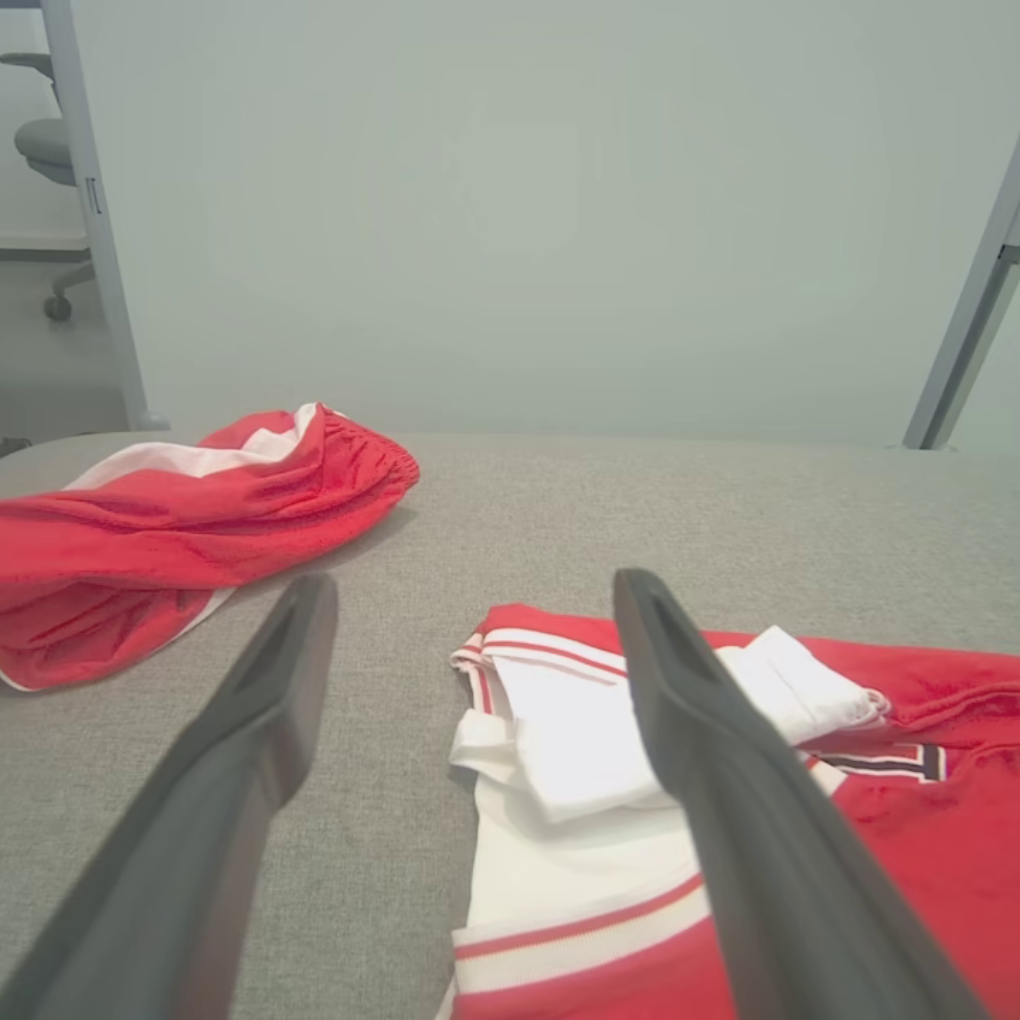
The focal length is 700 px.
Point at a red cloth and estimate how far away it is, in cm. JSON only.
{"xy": [63, 578], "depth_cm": 27.7}
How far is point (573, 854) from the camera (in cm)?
24.0
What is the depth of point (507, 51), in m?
0.662
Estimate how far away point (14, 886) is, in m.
0.233
